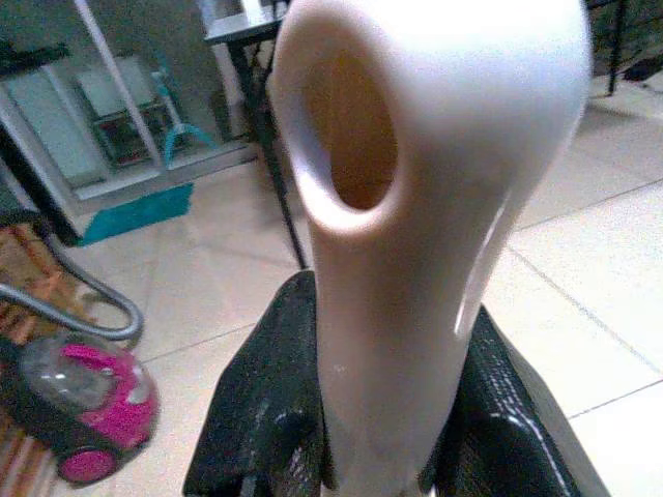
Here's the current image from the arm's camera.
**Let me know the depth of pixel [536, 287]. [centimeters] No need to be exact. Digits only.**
99

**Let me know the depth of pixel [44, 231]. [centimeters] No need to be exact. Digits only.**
108

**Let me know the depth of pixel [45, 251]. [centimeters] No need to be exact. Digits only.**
113

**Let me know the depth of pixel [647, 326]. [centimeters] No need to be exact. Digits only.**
84

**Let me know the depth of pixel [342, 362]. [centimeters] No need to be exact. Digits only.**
6

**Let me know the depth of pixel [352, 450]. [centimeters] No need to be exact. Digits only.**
6

